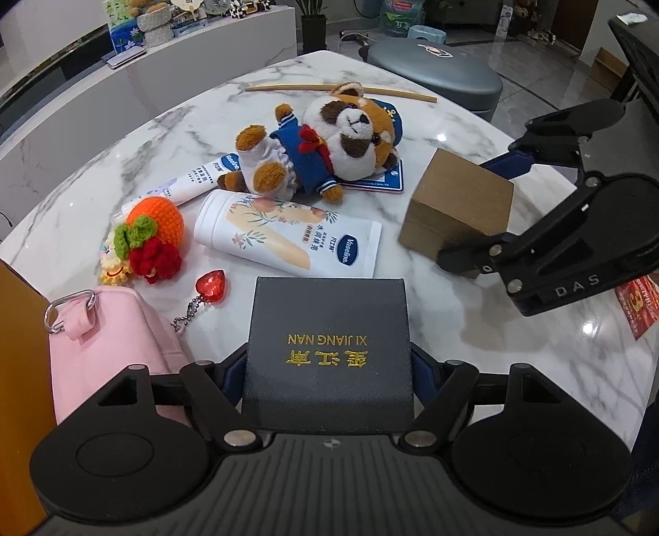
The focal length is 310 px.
Q: Depth to the marble table seen at (494, 330), please. Answer in mm. Leave out the unit.
A: 169
Q: what depth is the red heart keychain seen at (212, 285) at
Answer in mm. Leave out the unit.
A: 174
Q: Of the pink pouch seen at (107, 342) and the point at (248, 62), which has the smaller depth?
A: pink pouch seen at (107, 342)
Q: Given the point at (235, 333) and the point at (333, 326), return the one closer to the camera.
A: point at (333, 326)
Q: Depth estimate for the point at (529, 146), please. Answer in mm. Leave out the unit.
A: 155
